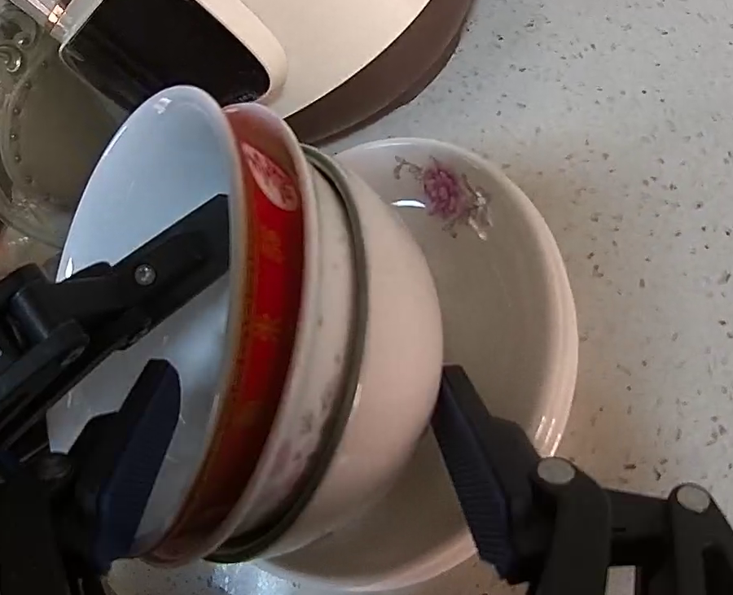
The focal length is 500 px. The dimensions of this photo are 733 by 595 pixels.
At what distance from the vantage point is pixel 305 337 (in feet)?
0.274

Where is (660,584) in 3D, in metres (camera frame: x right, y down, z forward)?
(0.050, 0.048, 0.063)

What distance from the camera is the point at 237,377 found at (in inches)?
3.19

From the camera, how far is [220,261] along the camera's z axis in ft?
0.403

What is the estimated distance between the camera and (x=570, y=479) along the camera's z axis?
0.079 m

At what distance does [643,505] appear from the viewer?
0.252 ft

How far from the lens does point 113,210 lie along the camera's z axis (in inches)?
6.12

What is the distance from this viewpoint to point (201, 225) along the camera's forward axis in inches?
4.74

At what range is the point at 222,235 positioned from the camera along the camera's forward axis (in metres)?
0.122

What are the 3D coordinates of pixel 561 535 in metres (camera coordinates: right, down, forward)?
(0.030, 0.036, 0.065)

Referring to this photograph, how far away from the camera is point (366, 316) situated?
0.304 feet
